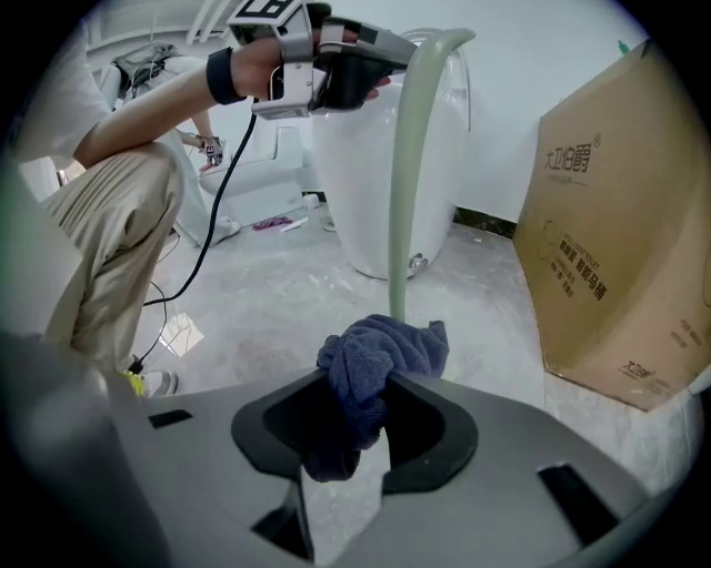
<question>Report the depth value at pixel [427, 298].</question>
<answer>0.413m</answer>
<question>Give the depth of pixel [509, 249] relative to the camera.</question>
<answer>0.625m</answer>
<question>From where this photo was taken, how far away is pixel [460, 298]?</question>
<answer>0.404m</answer>
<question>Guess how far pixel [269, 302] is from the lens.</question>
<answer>0.424m</answer>
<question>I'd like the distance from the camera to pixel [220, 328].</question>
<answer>0.354m</answer>
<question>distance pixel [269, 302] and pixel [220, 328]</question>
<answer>0.147m</answer>
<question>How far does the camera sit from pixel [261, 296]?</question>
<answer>0.445m</answer>
